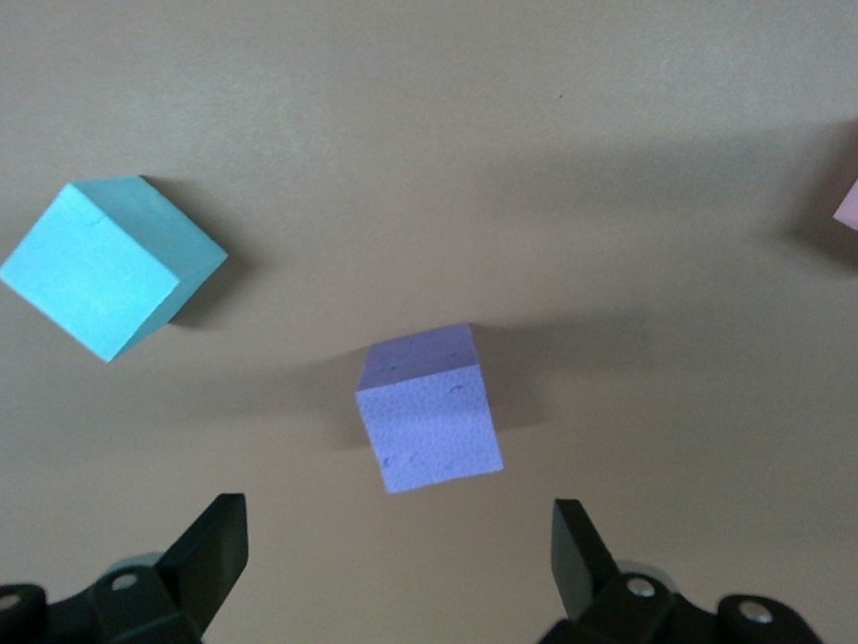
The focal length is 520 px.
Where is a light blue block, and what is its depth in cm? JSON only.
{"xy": [111, 260], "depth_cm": 23.2}
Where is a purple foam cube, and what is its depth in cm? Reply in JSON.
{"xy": [421, 389], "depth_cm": 25.3}
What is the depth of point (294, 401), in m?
0.322
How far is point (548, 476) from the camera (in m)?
0.339
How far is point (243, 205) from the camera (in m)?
0.284
